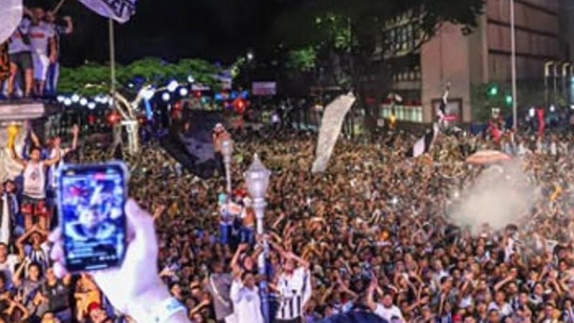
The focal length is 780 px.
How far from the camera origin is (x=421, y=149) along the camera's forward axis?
25160mm

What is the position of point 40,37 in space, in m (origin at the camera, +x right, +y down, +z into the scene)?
(-6.11, -3.13, 20.48)

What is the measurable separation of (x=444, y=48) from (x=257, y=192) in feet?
161

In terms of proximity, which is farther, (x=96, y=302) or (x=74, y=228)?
(x=96, y=302)

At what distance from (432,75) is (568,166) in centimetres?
3436

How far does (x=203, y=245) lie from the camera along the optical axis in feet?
46.9

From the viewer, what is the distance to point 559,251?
13152 mm

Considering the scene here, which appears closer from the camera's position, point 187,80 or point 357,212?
point 357,212

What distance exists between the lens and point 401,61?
61.3 m

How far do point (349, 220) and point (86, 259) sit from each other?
15795mm

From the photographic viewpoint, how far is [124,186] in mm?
1763

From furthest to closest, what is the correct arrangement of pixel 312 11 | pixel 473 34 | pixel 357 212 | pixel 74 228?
pixel 473 34
pixel 312 11
pixel 357 212
pixel 74 228

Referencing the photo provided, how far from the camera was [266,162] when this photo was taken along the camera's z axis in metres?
28.4

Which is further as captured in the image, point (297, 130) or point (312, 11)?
point (297, 130)

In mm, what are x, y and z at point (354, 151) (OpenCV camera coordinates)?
(2712, -410, 30798)

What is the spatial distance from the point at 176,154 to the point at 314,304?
29.7 ft

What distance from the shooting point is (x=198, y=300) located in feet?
36.4

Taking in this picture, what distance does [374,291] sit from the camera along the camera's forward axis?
35.4ft

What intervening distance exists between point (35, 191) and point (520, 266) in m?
8.72

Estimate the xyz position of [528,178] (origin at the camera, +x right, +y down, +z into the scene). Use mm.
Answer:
(7172, 504, 22367)

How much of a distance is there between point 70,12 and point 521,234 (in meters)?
64.4

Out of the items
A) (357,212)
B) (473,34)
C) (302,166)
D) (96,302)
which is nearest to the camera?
(96,302)

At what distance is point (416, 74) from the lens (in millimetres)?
60791
